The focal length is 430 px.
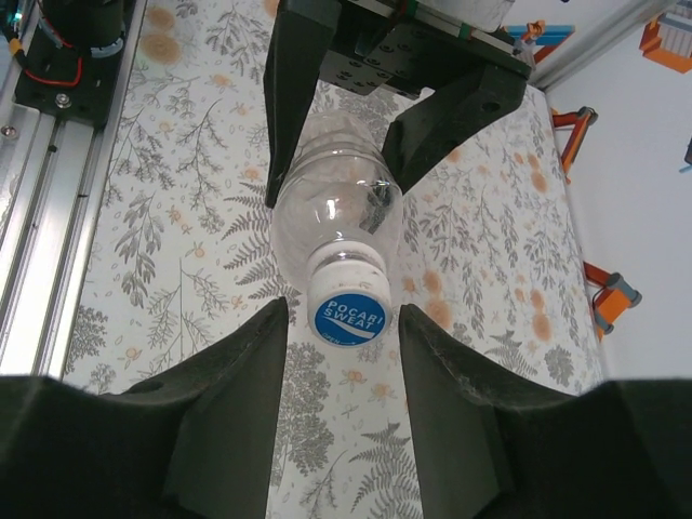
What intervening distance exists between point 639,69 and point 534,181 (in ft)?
0.882

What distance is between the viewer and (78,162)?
0.378 metres

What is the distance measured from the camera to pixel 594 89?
31.57 inches

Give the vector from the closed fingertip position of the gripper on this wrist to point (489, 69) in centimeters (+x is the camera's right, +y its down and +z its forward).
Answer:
(5.9, -9.5, 2.1)

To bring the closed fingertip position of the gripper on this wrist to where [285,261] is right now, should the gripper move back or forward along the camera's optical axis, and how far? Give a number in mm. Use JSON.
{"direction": "forward", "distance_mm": 33}

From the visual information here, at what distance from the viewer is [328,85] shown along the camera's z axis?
0.559m

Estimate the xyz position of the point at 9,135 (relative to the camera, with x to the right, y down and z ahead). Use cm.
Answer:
(-28.7, -10.3, 35.7)

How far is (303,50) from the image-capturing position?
6.52 inches

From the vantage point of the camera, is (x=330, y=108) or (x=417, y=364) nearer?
(x=417, y=364)

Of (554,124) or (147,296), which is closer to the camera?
(147,296)

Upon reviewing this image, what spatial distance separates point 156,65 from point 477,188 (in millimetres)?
457

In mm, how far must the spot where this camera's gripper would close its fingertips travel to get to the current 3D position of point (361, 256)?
21

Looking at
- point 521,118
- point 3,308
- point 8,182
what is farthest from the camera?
point 521,118

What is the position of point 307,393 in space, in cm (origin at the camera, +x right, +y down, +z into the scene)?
(-4.0, 13.2, 41.4)

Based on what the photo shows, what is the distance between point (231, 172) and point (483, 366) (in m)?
0.406

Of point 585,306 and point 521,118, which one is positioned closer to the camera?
point 585,306

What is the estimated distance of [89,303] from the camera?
0.347 meters

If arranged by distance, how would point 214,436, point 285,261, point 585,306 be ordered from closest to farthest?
point 214,436, point 285,261, point 585,306

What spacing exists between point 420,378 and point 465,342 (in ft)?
1.488

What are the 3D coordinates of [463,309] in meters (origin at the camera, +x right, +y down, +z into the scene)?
(0.149, 0.067, 0.551)

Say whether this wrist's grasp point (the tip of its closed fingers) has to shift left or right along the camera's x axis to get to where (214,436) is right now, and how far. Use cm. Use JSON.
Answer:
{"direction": "left", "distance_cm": 2.0}

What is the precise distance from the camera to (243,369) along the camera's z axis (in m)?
0.088

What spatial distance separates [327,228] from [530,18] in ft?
2.644

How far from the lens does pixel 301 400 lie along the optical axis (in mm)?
409

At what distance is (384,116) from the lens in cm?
59.2

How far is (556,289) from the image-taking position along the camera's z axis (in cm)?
66.3

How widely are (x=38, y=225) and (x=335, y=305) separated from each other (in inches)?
12.85
